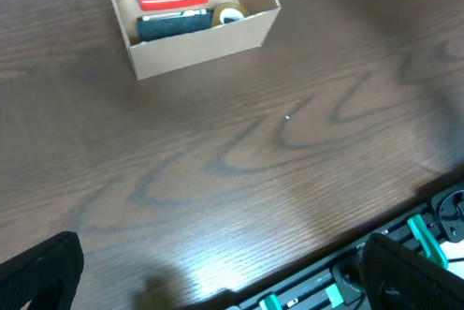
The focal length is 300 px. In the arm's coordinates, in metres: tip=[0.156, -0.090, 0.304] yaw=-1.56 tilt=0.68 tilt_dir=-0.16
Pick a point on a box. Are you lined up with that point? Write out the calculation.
Box: pixel (167, 53)
Where the gripper would land if lowered vertically: (184, 217)
Gap right in the image ≈ -0.029 m
Gap up in the image ≈ 0.199 m
Image right, in the arm's axes = (cos(yaw), sin(yaw)) = (cos(-1.56), sin(-1.56)) = (0.011, -1.000)
Image up, in the arm's axes = (-sin(yaw), cos(yaw)) = (1.000, 0.011)
Move = gap right × image right + gap up × image up = -0.029 × (0.011, -1.000) + 0.199 × (1.000, 0.011) = (0.199, 0.031) m
Goal = tip + move = (0.156, -0.090) + (0.199, 0.031) = (0.355, -0.059) m
Distance to move = √(0.199² + 0.031²) = 0.201 m
Lined up (within 0.02 m)? 0.201 ≥ 0.02, so no
